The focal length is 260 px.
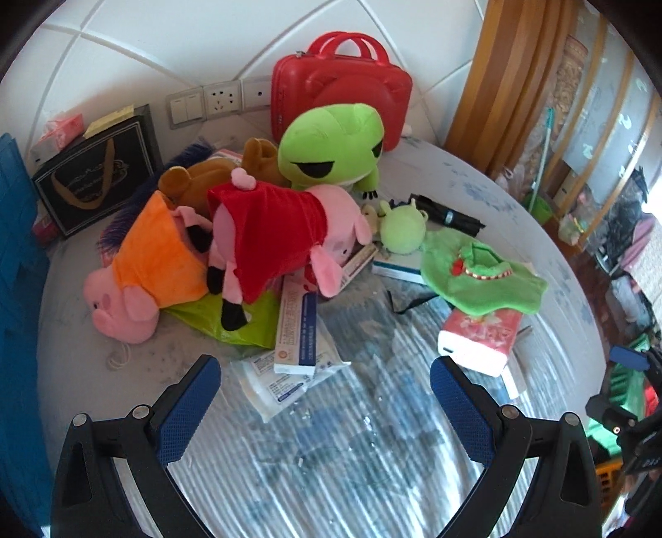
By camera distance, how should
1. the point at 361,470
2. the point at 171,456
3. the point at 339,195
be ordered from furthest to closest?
the point at 339,195
the point at 361,470
the point at 171,456

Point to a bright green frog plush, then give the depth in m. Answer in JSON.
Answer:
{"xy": [331, 142], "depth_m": 0.242}

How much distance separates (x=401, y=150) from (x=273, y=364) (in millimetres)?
628

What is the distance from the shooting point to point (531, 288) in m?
0.256

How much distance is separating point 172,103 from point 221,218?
0.416m

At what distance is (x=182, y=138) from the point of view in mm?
434

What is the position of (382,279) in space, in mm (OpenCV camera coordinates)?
(77, -4, 343)

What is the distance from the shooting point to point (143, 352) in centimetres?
24.4

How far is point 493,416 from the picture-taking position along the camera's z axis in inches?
2.51

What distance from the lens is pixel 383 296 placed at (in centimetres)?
32.7

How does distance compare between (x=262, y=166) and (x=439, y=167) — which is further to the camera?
(x=439, y=167)

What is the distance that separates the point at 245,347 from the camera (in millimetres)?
270

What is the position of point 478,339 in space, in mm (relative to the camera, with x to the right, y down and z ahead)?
(164, 62, 235)

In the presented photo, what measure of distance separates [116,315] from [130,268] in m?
0.058

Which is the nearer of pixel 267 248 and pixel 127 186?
pixel 267 248

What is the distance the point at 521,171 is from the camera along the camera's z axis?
0.902 meters

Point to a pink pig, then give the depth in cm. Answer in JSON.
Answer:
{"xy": [290, 235], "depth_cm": 21.9}

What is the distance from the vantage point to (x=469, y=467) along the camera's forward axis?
0.654 ft

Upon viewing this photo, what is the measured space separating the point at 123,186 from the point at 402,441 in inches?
23.46
